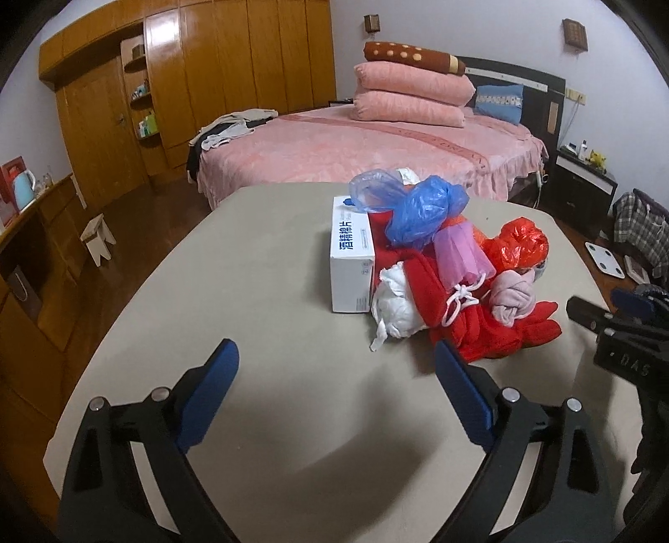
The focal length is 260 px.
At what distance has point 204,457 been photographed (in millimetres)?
121

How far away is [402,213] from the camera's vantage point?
20.1 cm

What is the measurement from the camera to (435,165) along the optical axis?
0.642 meters

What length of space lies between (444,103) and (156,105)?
2648 millimetres

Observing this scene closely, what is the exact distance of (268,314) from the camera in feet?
0.703

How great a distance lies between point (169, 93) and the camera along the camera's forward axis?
172.4 centimetres

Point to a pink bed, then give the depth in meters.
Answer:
(356,146), 0.750 meters

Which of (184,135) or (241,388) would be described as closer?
(241,388)

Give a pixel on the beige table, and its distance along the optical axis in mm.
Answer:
[259, 293], 234 mm

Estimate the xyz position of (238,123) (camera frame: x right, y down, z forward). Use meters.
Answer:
(-0.595, -0.914, 1.284)

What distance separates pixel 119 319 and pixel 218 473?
0.211 meters

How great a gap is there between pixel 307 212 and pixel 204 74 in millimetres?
2872

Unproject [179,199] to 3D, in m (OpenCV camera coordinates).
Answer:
(-1.419, -0.675, 1.941)

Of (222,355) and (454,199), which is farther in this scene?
(454,199)

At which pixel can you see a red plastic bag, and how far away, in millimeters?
(521, 247), 178 millimeters

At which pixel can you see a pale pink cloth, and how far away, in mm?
(512, 299), 160 mm

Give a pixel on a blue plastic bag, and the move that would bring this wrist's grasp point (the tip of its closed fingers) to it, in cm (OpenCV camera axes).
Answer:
(418,205), offset (6.7, -9.1, 6.6)

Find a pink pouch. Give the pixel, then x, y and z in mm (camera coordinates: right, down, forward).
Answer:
[460,255], at (88, -14, 167)

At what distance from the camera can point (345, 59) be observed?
247.2 cm

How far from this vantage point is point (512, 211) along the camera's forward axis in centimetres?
33.1

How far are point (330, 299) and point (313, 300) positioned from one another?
15mm

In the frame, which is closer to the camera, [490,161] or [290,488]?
[290,488]

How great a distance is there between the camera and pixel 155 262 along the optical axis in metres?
1.284
